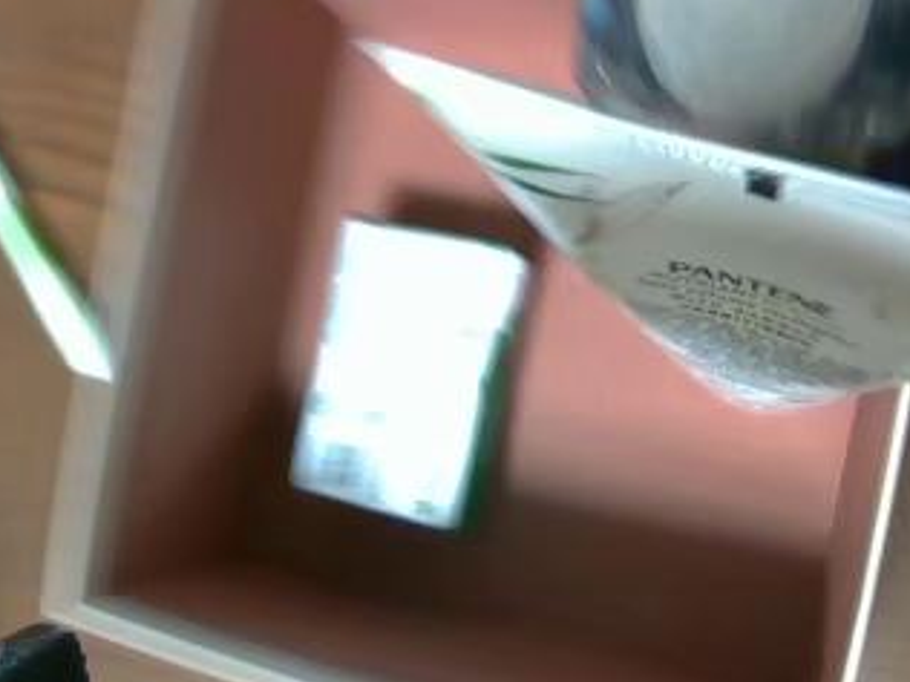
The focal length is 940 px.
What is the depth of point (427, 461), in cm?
28.0
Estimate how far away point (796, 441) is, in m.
0.279
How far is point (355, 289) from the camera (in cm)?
29.1
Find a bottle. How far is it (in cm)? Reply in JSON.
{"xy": [770, 21], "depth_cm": 14.4}
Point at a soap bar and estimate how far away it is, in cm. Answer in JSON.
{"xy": [404, 395], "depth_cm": 28.4}
